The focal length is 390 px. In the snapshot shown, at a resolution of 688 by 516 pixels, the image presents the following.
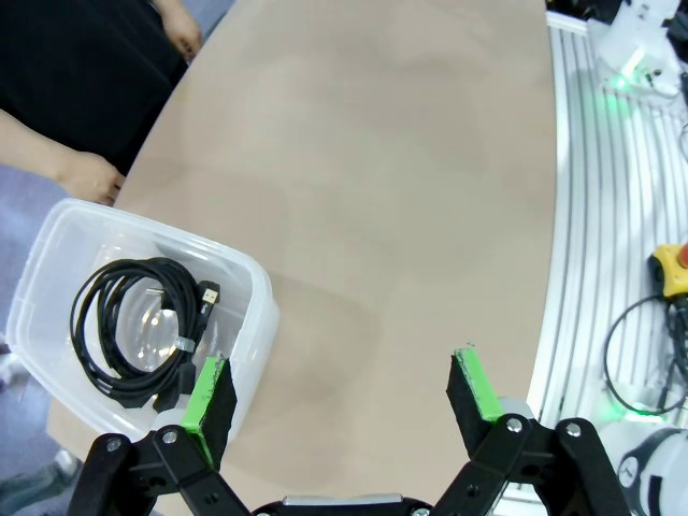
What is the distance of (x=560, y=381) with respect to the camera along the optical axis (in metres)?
0.489

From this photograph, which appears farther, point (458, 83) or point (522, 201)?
point (458, 83)

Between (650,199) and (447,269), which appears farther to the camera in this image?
(650,199)

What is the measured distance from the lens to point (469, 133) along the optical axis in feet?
1.530

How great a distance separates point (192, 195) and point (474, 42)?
48.2cm

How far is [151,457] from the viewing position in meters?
0.087

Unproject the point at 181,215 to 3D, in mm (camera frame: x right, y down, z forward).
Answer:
(-218, -66, 491)

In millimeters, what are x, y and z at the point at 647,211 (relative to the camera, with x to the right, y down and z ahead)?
(542, -95, 539)

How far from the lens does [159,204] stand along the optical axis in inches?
19.83

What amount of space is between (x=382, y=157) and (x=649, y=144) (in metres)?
0.577

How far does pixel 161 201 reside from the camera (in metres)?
0.505

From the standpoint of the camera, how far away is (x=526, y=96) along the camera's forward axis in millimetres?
474

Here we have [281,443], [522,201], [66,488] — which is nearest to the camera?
[281,443]

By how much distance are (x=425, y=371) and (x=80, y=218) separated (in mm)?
444

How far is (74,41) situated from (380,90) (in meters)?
0.502

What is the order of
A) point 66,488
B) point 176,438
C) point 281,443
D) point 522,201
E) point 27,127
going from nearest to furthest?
point 176,438, point 281,443, point 522,201, point 27,127, point 66,488

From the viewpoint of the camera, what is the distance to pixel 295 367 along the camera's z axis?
0.408 m

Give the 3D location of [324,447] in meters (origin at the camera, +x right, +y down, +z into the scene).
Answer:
(-0.020, 0.191, 0.376)

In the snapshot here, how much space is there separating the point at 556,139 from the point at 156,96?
685 millimetres

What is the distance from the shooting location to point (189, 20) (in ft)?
2.279

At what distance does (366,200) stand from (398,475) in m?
0.310

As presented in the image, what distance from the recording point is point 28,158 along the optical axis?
0.471 metres

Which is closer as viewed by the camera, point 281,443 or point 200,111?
point 281,443
